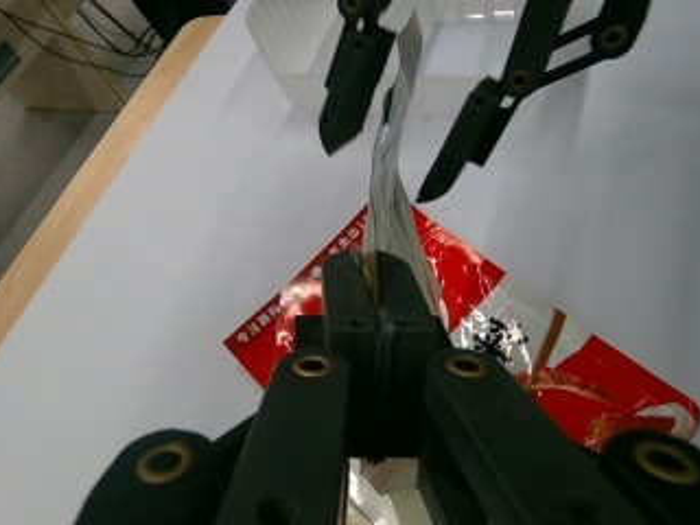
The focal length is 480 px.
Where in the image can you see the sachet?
[392, 206]

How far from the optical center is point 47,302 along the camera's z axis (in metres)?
0.40

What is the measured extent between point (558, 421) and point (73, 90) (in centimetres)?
186.2

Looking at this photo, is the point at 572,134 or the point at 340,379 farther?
the point at 572,134

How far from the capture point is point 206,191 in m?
0.41

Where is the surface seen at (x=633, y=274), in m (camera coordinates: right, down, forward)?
(0.163, 0.007, 0.287)

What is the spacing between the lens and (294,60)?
440 mm

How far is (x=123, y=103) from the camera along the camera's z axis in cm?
157.8

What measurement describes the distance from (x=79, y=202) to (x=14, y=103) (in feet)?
6.07

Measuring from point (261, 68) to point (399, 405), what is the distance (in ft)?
1.56

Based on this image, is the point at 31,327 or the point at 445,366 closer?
the point at 445,366

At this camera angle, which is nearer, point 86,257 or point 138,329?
point 138,329

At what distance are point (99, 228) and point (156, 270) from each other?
0.307 ft

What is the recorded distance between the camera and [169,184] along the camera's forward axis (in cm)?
43.2

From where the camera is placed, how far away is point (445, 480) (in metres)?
0.07

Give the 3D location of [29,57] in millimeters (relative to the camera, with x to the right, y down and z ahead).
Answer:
(-930, -594, 1298)

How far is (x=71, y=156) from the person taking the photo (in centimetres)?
155.9

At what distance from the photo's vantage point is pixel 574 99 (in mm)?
364
